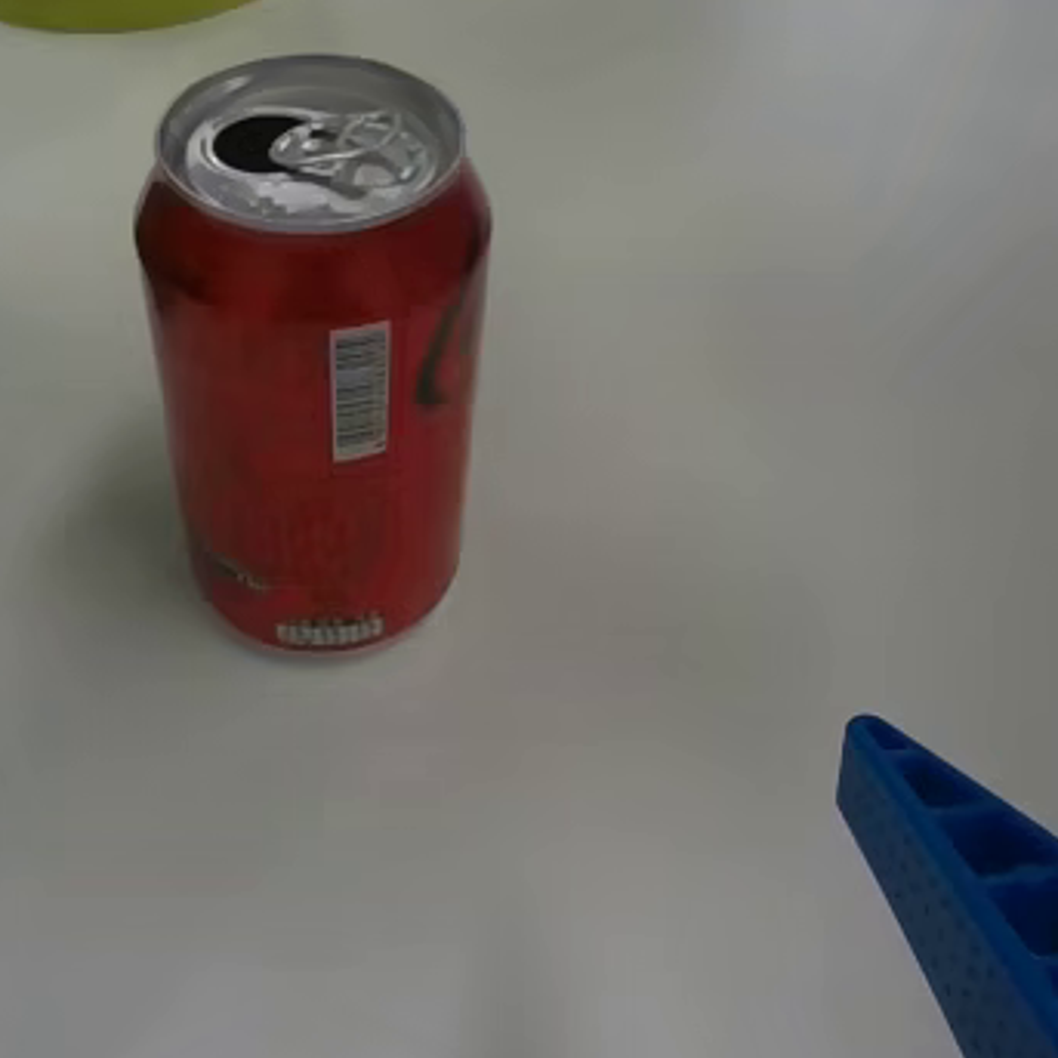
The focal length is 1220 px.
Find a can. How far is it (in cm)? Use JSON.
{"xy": [316, 285], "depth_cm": 20.4}
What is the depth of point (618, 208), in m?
0.41
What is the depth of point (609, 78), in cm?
47.0
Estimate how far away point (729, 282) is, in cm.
38.7
